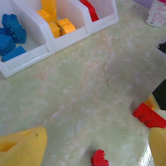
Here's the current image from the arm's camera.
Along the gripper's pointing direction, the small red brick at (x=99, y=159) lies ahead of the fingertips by 6.3 cm.
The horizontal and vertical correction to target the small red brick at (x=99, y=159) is 0.4 cm to the right and 14.3 cm down.
